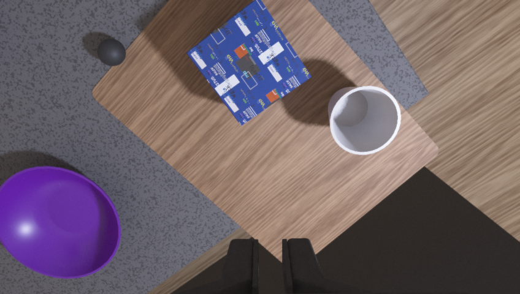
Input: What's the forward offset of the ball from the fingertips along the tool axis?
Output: Roughly 29.3 cm
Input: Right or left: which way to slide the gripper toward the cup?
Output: Right
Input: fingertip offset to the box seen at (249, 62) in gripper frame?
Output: 1.5 cm left; 5.3 cm up; 24.1 cm forward
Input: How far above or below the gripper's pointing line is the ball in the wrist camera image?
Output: 6.0 cm up
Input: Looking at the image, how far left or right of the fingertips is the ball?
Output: 17.4 cm left
